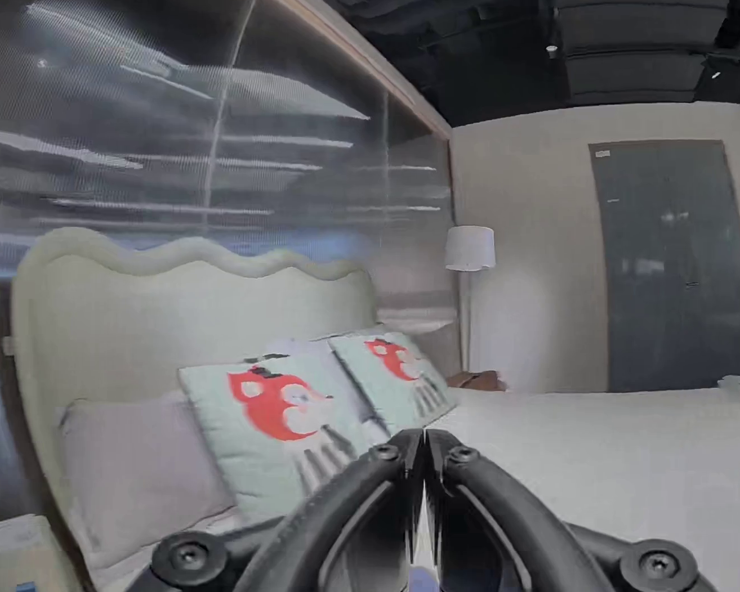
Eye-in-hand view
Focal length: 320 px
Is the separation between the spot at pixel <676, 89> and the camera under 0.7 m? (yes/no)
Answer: No
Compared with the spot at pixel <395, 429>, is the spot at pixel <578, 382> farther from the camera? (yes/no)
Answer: Yes
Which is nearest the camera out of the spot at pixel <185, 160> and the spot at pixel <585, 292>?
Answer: The spot at pixel <185, 160>
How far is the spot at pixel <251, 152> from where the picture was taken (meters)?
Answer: 1.18 m
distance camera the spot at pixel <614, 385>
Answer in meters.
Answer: 2.14 m
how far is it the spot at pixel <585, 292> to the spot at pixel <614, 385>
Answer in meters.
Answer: 0.89 m
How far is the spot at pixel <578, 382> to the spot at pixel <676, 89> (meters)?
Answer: 2.96 m
